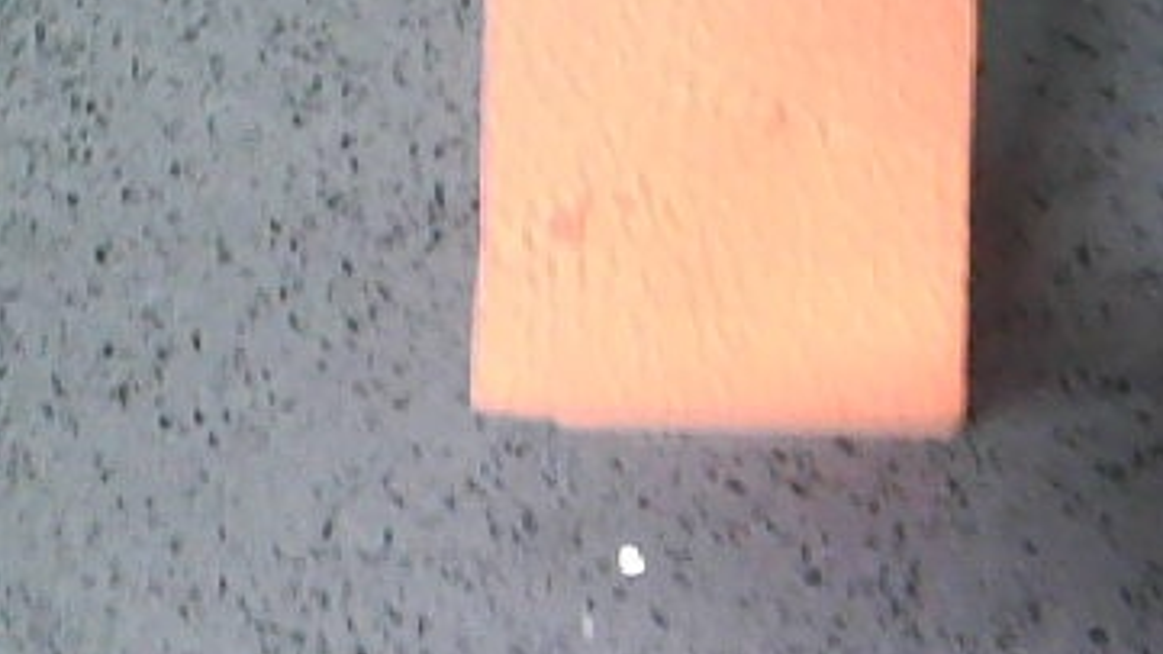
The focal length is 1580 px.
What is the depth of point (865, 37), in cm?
19.0
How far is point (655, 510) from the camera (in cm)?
24.8
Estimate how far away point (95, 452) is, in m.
0.25
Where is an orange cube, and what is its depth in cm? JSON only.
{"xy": [726, 101], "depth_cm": 19.0}
